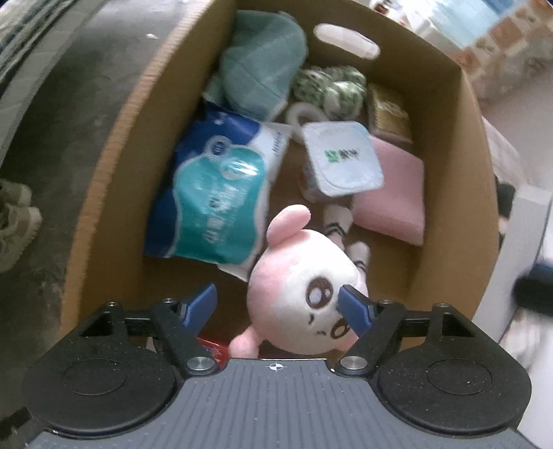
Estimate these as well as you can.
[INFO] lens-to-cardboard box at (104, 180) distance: 3.9 inches
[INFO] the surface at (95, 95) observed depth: 22.4 inches
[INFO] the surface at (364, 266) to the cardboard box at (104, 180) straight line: 8.0 inches
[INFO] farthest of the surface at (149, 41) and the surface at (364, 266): the surface at (149, 41)
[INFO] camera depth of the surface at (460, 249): 7.7 inches
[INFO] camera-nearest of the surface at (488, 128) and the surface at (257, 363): the surface at (257, 363)
